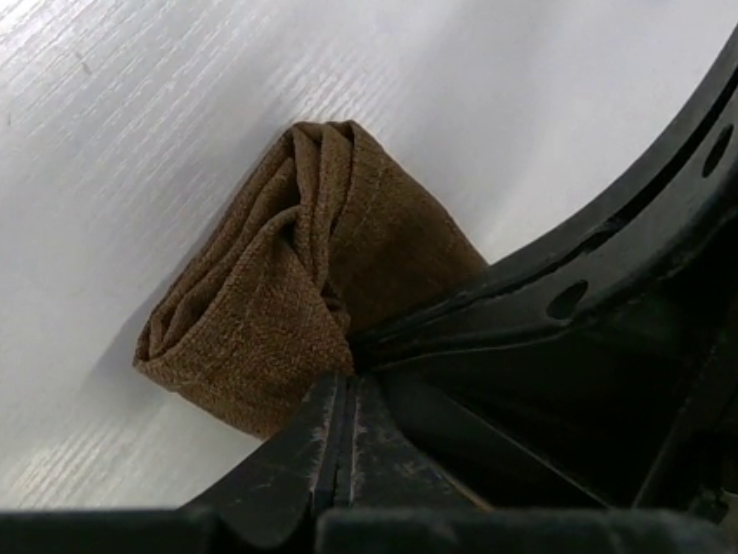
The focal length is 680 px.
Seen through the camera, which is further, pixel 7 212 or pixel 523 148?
pixel 523 148

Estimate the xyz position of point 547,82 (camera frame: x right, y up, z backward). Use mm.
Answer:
(61, 66, -234)

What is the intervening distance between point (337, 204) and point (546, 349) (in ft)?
0.23

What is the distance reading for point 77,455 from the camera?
167 millimetres

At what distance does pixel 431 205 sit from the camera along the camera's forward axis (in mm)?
189

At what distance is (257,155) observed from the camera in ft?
0.59

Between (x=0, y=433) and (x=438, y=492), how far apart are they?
0.12 meters

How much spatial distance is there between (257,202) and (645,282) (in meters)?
0.10

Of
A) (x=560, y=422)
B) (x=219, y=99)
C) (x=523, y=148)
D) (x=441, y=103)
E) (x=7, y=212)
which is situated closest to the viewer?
(x=560, y=422)

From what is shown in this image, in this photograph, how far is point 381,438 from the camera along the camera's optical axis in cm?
10.1

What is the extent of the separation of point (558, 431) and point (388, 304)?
0.07 meters

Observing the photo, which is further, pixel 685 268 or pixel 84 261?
pixel 84 261

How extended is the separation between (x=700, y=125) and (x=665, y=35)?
0.20m

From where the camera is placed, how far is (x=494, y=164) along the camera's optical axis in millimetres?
227

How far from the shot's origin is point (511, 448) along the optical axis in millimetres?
134

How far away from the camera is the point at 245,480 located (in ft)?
0.28

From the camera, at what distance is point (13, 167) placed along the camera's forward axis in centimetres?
15.1

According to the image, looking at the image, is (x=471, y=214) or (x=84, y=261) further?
(x=471, y=214)

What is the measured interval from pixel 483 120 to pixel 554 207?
4.7 cm

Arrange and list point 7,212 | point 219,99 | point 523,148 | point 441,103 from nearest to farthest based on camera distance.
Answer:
point 7,212 → point 219,99 → point 441,103 → point 523,148

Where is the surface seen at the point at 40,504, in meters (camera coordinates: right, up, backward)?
(-0.080, -0.056, -0.163)

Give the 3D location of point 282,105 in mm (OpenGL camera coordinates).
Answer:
(-23, 45, -183)

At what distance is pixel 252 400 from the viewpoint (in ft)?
0.51
